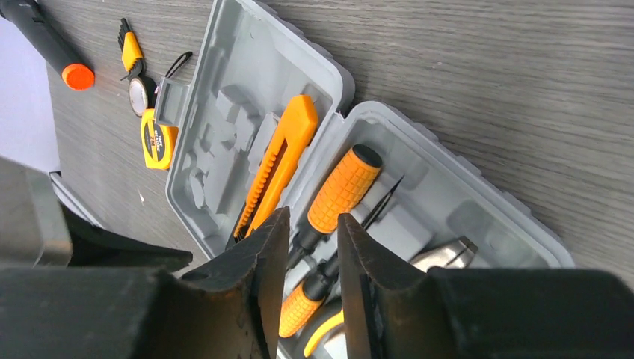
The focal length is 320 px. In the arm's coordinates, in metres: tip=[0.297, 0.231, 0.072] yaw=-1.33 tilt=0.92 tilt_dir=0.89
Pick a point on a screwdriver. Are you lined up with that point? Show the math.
Screwdriver: at (344, 188)
Going straight down, the gripper lands at: (355, 200)
Offset right in the picture ≈ -0.005 m
Offset up in the picture ≈ 0.006 m
Picture right, in the arm's axes = (cos(yaw), sin(yaw)) = (cos(-1.33), sin(-1.33)) = (0.238, -0.971)
Picture up, in the arm's axes = (-sin(yaw), cos(yaw)) = (0.971, 0.238)
Move = offset right · picture right + offset up · picture up = -0.005 · (0.238, -0.971) + 0.006 · (0.971, 0.238) = (0.005, 0.006) m
New position = tip + move = (0.297, 0.231) + (0.005, 0.006) = (0.302, 0.237) m
Distance to move = √(0.005² + 0.006²) = 0.008 m
Lined up (within 0.02 m)? 0.008 < 0.02, so yes
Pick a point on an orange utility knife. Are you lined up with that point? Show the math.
Orange utility knife: at (296, 129)
Going straight down, the gripper lands at: (355, 200)
Offset right in the picture ≈ -0.037 m
Offset up in the picture ≈ 0.038 m
Picture right, in the arm's axes = (cos(yaw), sin(yaw)) = (cos(-1.33), sin(-1.33)) = (0.238, -0.971)
Picture up, in the arm's axes = (-sin(yaw), cos(yaw)) = (0.971, 0.238)
Move = offset right · picture right + offset up · picture up = -0.037 · (0.238, -0.971) + 0.038 · (0.971, 0.238) = (0.028, 0.045) m
New position = tip + move = (0.297, 0.231) + (0.028, 0.045) = (0.325, 0.276) m
Distance to move = √(0.028² + 0.045²) = 0.053 m
Lined up (within 0.02 m)? 0.053 ≥ 0.02, so no
